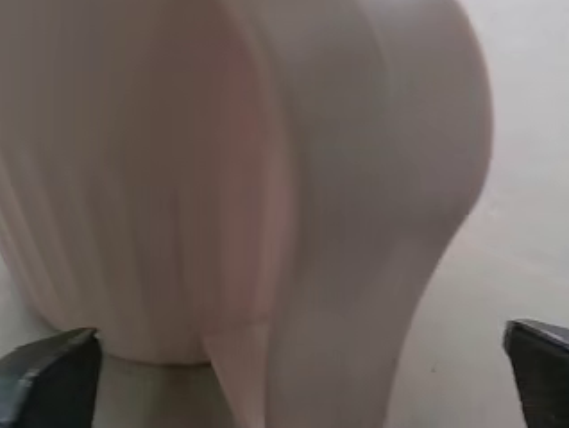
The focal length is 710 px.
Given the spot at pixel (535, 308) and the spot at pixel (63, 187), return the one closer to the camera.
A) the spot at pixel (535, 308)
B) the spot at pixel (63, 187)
B
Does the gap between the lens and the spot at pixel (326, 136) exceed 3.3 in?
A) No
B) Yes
A
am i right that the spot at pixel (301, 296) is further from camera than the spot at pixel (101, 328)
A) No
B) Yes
A
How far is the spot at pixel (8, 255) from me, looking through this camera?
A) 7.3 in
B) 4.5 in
B
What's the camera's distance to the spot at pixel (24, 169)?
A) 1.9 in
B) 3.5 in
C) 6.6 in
B
